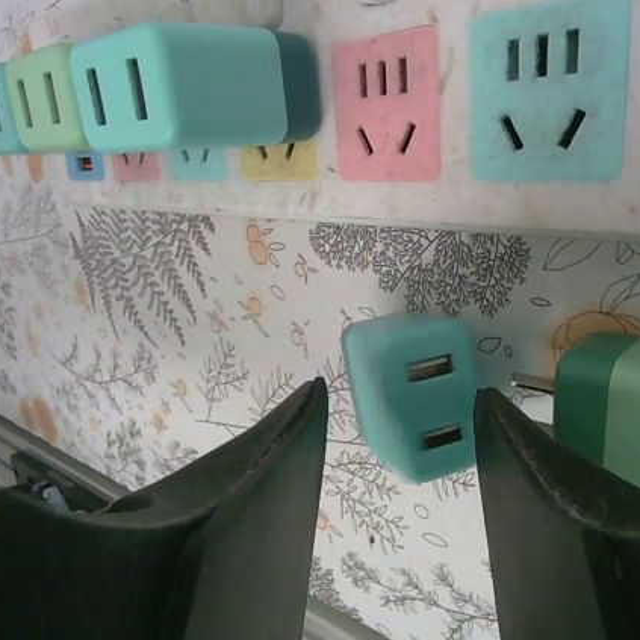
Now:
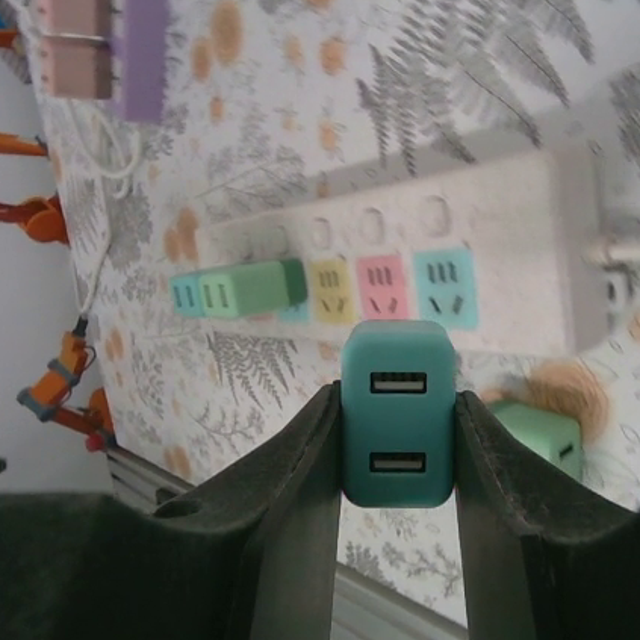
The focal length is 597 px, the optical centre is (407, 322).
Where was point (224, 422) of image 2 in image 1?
[99, 366]
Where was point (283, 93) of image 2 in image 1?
out of view
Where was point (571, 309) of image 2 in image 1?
out of view
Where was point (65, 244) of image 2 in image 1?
out of view
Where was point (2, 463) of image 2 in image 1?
out of view
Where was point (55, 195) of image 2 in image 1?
out of view
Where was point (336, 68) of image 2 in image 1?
out of view
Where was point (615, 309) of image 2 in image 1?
out of view
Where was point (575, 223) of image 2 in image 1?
out of view
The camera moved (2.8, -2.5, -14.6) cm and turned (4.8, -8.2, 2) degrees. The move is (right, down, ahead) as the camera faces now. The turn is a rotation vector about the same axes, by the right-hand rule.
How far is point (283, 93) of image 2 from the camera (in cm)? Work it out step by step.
Same point in image 1: out of view, so can't triangulate
Depth by eye ≈ 36.4 cm
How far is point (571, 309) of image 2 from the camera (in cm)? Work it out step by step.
Same point in image 1: out of view, so can't triangulate
Depth by eye ≈ 21.8 cm
